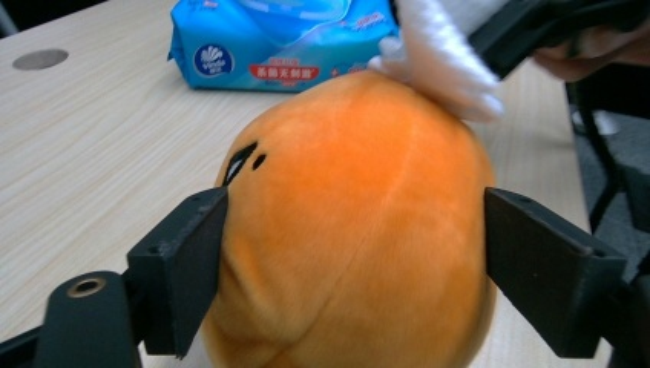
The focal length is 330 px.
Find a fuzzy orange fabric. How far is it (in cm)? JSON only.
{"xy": [357, 289], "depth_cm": 7.1}
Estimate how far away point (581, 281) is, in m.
0.064
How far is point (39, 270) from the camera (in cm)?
18.2
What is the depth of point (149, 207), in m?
0.214
